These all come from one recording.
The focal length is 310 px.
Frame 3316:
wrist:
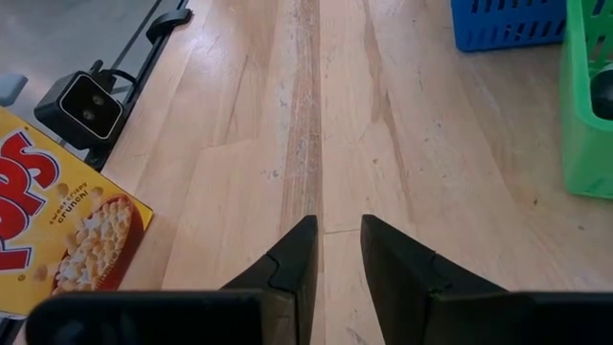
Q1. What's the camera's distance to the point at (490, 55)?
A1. 208 millimetres

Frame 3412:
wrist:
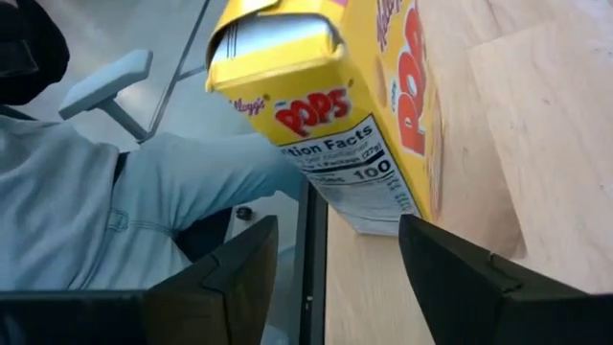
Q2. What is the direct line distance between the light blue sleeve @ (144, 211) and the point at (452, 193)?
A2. 556 millimetres

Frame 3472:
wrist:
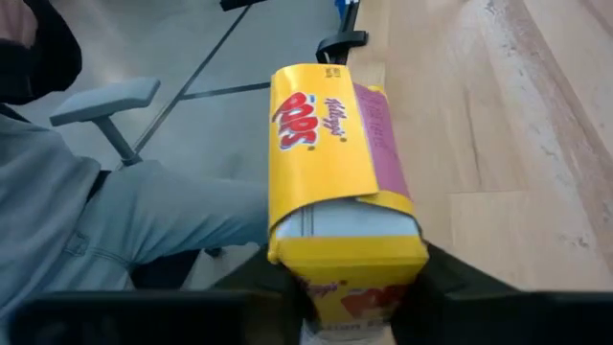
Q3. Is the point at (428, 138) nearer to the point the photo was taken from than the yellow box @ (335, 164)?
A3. No

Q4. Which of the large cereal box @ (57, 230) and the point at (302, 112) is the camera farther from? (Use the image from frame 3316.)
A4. The point at (302, 112)

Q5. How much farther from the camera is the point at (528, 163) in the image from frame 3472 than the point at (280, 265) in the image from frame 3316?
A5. 130 millimetres

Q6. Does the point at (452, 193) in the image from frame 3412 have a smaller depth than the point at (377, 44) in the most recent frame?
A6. Yes

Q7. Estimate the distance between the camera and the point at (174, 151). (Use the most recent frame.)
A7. 1826 millimetres

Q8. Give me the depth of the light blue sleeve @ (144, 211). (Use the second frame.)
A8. 563 millimetres

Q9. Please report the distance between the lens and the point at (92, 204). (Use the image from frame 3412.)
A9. 512 millimetres

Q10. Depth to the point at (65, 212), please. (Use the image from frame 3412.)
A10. 482 millimetres

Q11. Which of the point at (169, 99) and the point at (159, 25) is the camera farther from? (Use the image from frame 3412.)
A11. The point at (159, 25)

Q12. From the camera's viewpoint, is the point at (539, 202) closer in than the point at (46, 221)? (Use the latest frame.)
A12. Yes

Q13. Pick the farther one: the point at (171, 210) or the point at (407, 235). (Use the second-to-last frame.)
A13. The point at (171, 210)

